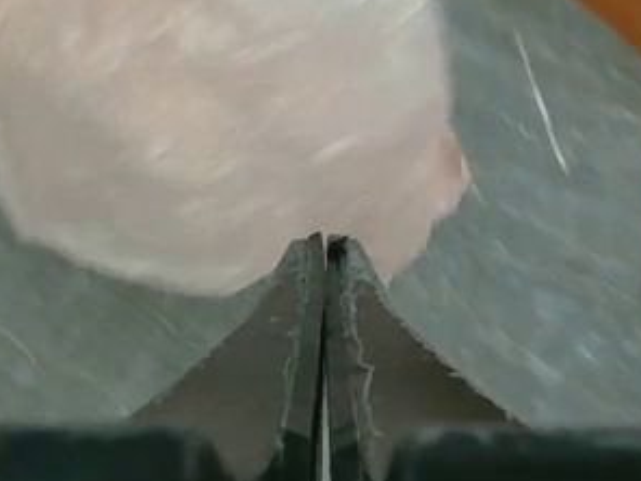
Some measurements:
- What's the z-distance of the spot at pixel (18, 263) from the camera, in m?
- approx. 0.291 m
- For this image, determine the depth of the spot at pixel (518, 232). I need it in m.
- approx. 0.406 m
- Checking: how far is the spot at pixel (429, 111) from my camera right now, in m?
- approx. 0.203 m
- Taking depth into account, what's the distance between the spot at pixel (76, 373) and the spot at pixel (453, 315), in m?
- approx. 0.152 m
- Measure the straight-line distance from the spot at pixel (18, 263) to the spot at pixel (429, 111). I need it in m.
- approx. 0.151 m
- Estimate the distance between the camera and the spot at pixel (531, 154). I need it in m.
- approx. 0.422 m
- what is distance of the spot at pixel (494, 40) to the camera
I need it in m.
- approx. 0.427 m
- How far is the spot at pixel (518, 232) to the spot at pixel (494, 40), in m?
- approx. 0.092 m
